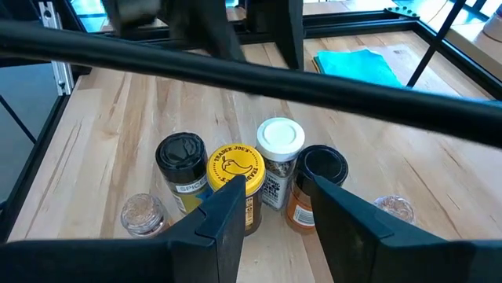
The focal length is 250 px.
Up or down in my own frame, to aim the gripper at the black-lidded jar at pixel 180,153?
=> down
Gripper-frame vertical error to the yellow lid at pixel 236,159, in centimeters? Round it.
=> down: 3 cm
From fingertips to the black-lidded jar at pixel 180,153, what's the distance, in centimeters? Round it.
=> 14 cm
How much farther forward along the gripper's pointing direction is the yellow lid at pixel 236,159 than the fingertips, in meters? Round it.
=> 0.10 m
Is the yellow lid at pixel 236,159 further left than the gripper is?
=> yes
